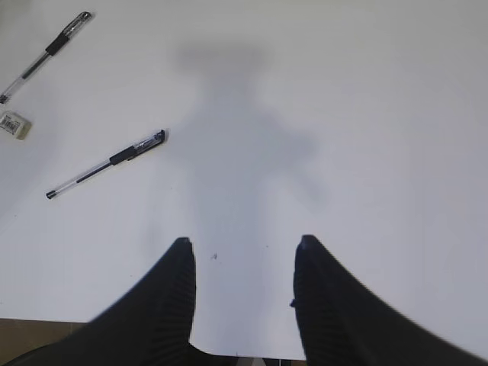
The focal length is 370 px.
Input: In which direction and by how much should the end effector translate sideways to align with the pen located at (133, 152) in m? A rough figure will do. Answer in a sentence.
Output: Measured left/right from the fingertips, the pen located at (133, 152) sits 0.12 m to the left.
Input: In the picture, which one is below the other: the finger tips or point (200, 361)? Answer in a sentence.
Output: In the picture, point (200, 361) is below the finger tips.
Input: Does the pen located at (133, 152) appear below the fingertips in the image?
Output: No.
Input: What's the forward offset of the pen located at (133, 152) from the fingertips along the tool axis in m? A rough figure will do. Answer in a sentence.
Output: The forward distance from the fingertips along the approach axis to the pen located at (133, 152) is 0.29 m.
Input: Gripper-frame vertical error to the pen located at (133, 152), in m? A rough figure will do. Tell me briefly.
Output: It's 0.08 m down in the gripper's frame.
